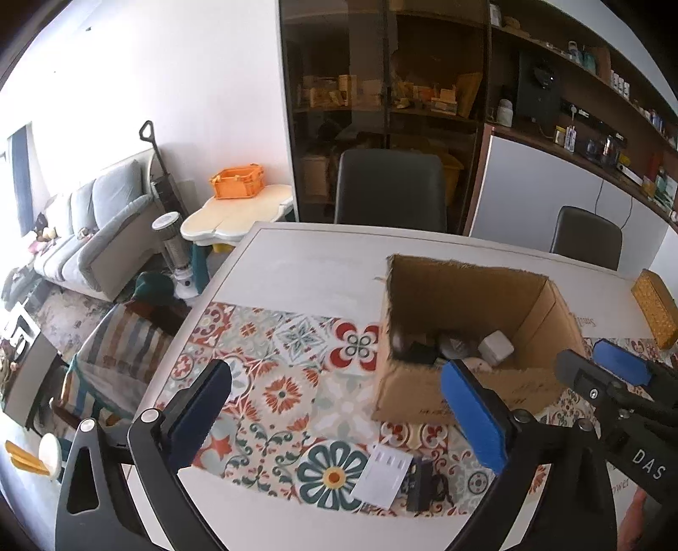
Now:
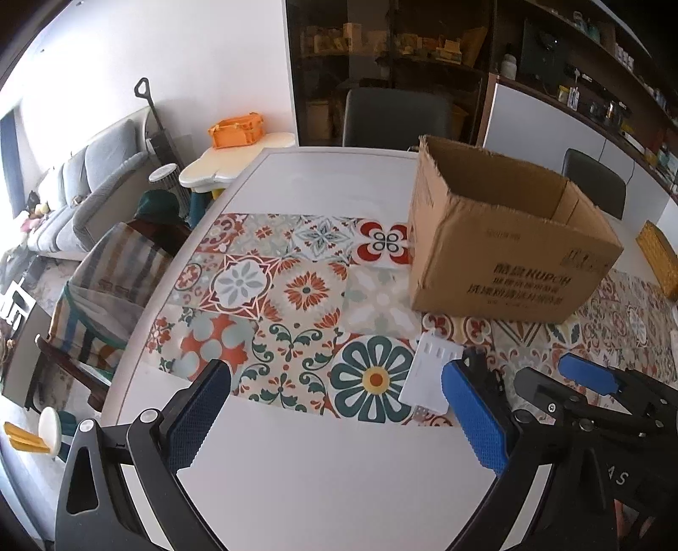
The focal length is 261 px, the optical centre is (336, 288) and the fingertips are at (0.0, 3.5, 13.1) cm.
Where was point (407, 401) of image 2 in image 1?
[358, 496]
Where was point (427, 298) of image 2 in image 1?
[383, 413]
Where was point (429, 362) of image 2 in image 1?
[379, 468]
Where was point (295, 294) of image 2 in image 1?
[272, 397]
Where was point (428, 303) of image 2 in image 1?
[385, 416]
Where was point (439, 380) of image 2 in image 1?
[386, 483]
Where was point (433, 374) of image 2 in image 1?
[381, 478]
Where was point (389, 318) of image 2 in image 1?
[351, 425]
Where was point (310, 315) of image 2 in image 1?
[284, 418]
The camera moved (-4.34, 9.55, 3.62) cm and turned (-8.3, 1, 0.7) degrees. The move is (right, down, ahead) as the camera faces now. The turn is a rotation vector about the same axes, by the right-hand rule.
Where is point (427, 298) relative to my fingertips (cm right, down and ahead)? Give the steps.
Match in image 1: (383, 413)
Lens distortion: too large to triangulate
Depth ≈ 25.9 cm
Right of the camera ≈ 9.4 cm
Down from the camera ≈ 1.1 cm
From the fingertips = (right, down, depth) - fingertips = (9.4, 1.1, 25.9) - (0.0, 3.5, 13.1) = (9.4, -2.4, 12.8) cm
Is that point where the fingertips would close? no
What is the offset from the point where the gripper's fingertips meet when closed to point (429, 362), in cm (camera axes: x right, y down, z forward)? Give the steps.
Match in image 1: (379, 468)
Lens distortion: significant, but it mostly cancels in the depth
Corrected for the turn = (379, 468) rotated by (8.3, -1, -0.7) degrees = (373, 416)
Parallax in x = 373 - 429 = -56 px
Pixels from centre = 373 - 336 = 37 px
Depth = (focal length · move right - pixels from centre · move ahead) / parallax = (261 · (-4.34) - 37 · 3.62) / (-56) = (-1132.74 - 133.94) / (-56) = -1266.68 / (-56) = 22.6 cm
Right of the camera ≈ 8.6 cm
Down from the camera ≈ 6.9 cm
From the fingertips = (right, down, depth) - fingertips = (8.6, 6.9, 22.6) - (0.0, 3.5, 13.1) = (8.6, 3.4, 9.5) cm
Is that point where the fingertips would close? no
